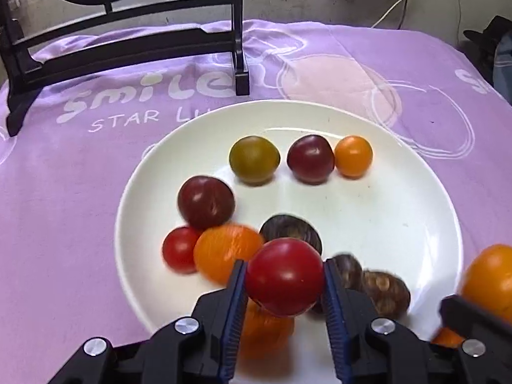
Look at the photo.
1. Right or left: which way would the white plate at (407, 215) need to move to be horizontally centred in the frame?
left
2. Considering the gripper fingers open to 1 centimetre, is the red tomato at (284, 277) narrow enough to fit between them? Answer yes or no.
No
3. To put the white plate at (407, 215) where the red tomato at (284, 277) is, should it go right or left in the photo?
left
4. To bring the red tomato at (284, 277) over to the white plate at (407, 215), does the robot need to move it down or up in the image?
up
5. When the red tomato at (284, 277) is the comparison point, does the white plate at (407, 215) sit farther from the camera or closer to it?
farther
